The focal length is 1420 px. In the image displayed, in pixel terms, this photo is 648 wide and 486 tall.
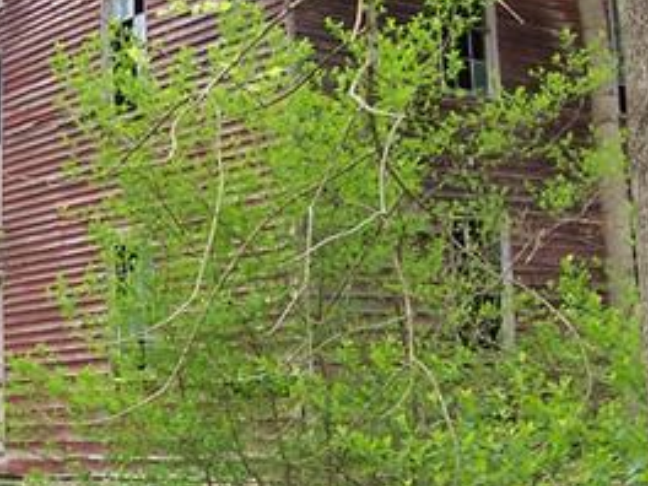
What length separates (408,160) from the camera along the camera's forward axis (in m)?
7.38

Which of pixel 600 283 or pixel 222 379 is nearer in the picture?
pixel 222 379

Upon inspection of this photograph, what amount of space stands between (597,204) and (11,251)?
6551 millimetres

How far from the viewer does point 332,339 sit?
744cm

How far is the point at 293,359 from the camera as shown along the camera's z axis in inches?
318

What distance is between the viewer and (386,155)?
4150mm

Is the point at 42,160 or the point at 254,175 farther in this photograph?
the point at 42,160

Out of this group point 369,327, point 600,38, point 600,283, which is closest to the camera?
point 369,327

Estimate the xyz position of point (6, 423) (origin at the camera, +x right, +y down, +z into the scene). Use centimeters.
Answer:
(-237, 134, 1058)

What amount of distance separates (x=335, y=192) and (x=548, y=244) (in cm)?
650

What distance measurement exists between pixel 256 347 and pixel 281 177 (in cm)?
101

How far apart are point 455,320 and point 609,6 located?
821 centimetres

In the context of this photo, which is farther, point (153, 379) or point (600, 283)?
point (600, 283)

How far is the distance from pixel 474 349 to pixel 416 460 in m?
1.61

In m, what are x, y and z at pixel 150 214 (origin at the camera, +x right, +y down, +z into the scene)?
(-1.02, -0.17, 8.36)

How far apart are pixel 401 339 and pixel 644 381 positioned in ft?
4.10

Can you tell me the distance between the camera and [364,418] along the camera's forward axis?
25.9ft

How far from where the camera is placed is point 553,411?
6.53m

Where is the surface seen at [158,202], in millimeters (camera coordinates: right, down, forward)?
(-976, -237, 8347)

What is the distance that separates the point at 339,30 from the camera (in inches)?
237

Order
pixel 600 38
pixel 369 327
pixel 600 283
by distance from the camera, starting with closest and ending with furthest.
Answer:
pixel 369 327, pixel 600 38, pixel 600 283

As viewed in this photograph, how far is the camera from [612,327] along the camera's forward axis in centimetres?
685

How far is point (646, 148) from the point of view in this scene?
18.8 feet
